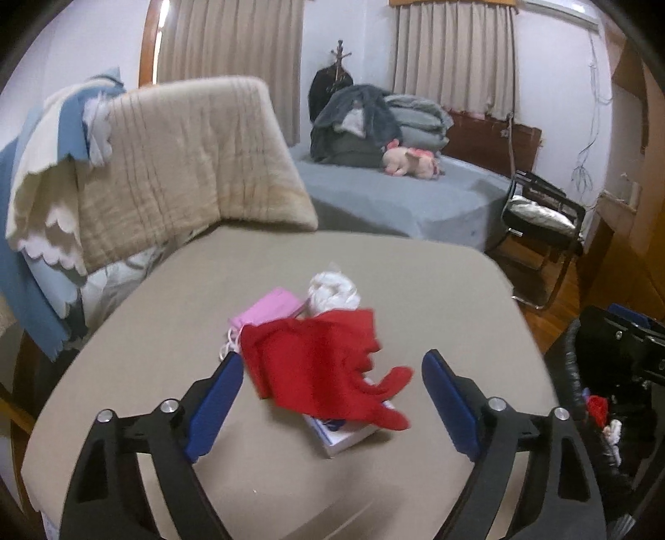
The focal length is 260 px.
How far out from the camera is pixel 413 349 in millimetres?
250

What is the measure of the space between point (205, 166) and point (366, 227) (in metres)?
0.49

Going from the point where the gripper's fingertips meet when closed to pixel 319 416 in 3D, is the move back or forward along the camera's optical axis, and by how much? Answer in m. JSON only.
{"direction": "forward", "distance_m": 0.024}

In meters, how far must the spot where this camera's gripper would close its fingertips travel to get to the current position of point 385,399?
0.07

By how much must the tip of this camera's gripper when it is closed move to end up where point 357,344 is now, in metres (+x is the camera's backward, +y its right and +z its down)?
(-0.048, 0.018, 0.009)

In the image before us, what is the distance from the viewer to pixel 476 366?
22.9cm

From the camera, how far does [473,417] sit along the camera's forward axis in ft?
0.21

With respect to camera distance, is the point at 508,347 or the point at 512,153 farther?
the point at 512,153

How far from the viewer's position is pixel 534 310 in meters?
1.04

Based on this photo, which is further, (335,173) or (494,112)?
(494,112)

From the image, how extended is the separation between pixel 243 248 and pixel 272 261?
0.07 meters

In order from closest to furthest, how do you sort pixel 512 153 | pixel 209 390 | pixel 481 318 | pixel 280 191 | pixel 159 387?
pixel 209 390
pixel 159 387
pixel 481 318
pixel 280 191
pixel 512 153

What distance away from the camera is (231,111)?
32.9 cm

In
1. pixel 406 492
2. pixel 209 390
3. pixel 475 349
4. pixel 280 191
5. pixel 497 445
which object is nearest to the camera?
pixel 497 445

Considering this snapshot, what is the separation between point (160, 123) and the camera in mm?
262

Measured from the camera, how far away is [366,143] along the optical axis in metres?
1.24

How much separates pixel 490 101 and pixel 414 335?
2607 mm

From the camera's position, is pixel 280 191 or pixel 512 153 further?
pixel 512 153

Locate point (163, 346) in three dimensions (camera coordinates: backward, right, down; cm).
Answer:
(-23.1, -18.7, 7.0)

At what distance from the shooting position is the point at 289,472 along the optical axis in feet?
0.48

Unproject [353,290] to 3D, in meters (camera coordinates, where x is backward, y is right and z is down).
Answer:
(-0.285, 0.023, 0.008)

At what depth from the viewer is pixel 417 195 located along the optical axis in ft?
2.81

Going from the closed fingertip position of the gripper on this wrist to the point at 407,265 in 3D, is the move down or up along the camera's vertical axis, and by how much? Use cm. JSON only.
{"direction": "up", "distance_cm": 6.2}

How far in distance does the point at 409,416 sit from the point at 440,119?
5.077 ft

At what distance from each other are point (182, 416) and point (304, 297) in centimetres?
24.7

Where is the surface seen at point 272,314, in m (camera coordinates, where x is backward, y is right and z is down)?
(-0.255, -0.062, 0.032)

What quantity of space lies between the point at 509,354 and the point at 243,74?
2.67 m
